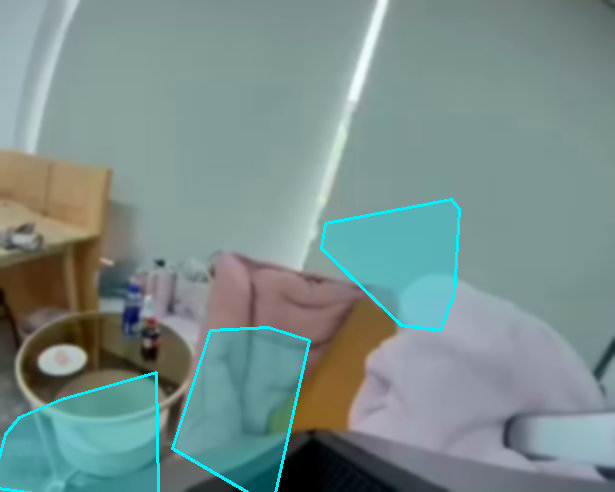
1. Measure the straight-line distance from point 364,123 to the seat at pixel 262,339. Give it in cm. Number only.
91.9
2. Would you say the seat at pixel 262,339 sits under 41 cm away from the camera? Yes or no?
No.
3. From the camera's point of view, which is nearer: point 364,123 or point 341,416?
point 341,416
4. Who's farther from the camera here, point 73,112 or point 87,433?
point 73,112
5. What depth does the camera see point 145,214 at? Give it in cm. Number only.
134.8
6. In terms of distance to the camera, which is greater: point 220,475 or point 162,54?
point 162,54
